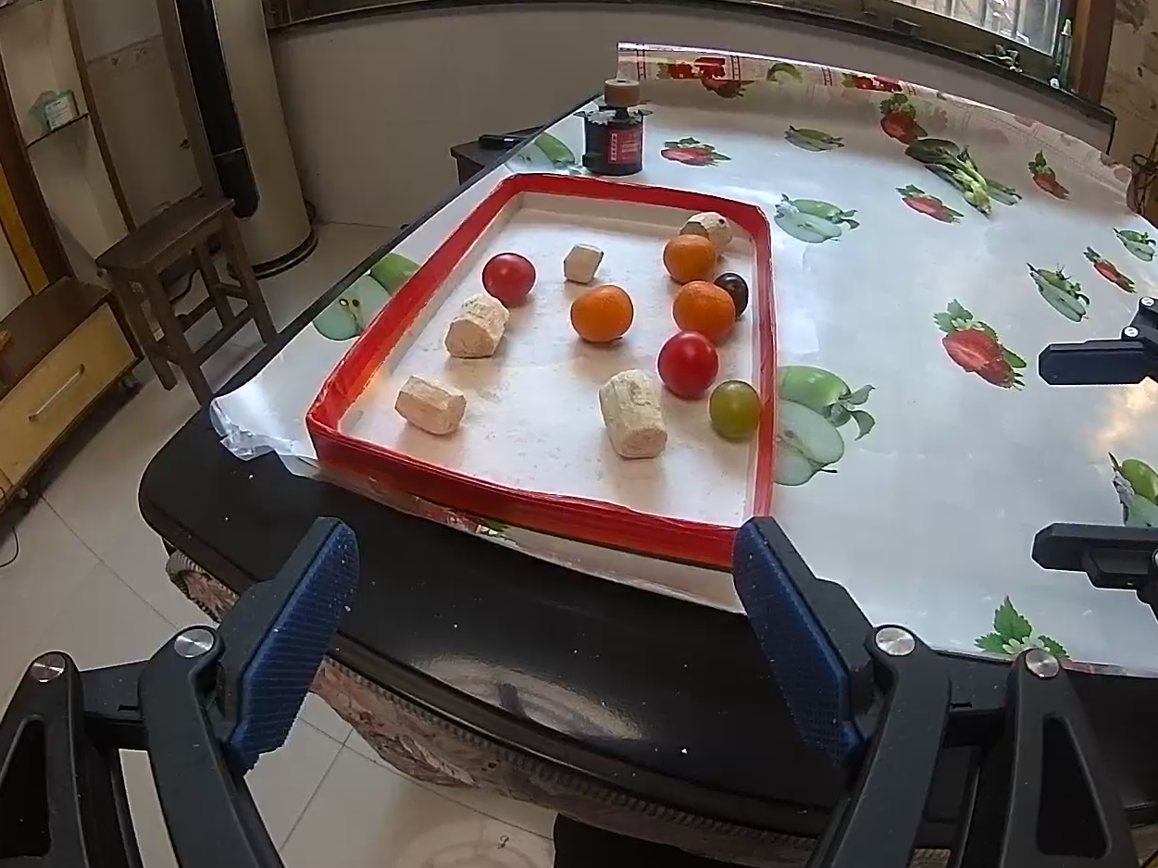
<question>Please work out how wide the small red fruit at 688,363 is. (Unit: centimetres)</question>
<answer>3.0 cm</answer>
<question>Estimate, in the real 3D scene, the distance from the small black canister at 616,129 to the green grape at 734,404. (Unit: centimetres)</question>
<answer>33.8 cm</answer>
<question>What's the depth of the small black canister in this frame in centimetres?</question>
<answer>49.3 cm</answer>
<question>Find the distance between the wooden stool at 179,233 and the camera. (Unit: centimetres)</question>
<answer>124.4 cm</answer>
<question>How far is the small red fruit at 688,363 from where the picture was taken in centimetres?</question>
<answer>27.3 cm</answer>
